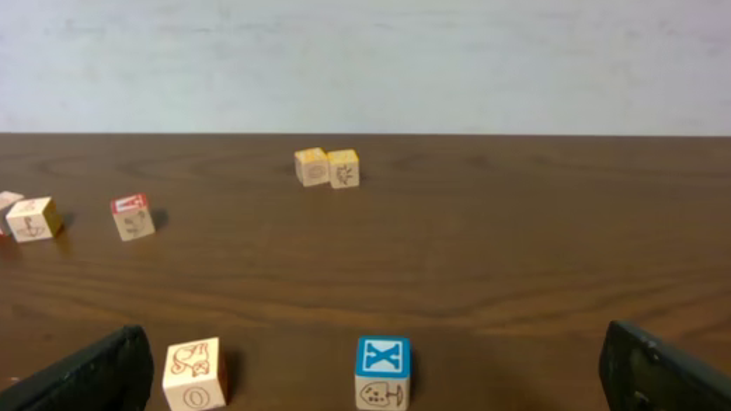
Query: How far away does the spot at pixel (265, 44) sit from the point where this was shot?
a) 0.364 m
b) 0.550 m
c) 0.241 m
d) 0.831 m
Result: b
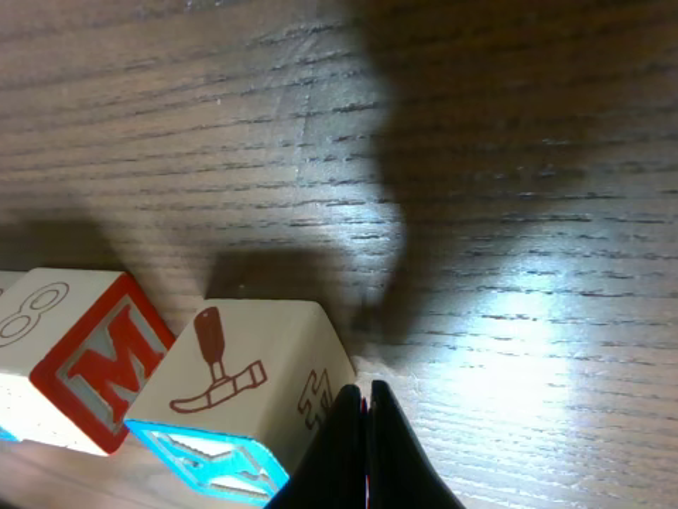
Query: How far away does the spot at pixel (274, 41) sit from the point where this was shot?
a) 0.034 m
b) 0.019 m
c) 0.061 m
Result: c
